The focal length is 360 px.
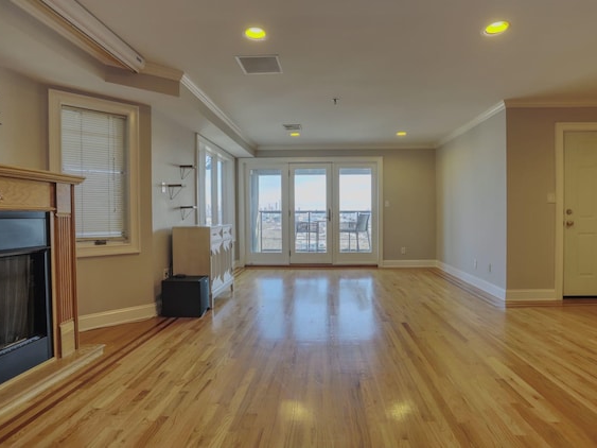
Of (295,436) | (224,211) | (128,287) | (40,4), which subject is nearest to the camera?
(295,436)

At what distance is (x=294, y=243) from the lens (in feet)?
22.8

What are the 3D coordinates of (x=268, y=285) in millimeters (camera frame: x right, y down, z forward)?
(-426, 885, 5218)

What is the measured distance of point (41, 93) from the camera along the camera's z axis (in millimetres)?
2974

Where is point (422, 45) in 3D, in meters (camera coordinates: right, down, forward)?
(0.93, -1.34, 2.66)

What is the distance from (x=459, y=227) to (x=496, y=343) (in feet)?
9.93

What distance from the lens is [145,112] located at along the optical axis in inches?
138

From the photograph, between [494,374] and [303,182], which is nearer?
[494,374]

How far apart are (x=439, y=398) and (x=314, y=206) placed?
5.11 m

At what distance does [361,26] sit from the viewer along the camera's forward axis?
2406mm

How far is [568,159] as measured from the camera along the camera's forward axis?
403 centimetres

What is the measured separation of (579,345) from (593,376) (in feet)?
1.97

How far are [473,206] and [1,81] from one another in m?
5.22

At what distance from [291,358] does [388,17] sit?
238 centimetres

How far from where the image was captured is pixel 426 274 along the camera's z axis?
5.92 metres

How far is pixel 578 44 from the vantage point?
2627 mm

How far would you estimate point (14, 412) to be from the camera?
1.88m

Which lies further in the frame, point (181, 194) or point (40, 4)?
point (181, 194)

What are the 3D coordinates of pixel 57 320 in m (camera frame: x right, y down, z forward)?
(-1.56, 0.62, 2.37)

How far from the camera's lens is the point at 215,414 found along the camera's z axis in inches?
72.4

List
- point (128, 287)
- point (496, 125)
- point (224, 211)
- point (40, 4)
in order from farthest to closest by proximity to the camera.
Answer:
point (224, 211), point (496, 125), point (128, 287), point (40, 4)

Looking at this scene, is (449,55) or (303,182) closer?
(449,55)

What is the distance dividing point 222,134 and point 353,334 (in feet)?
10.3
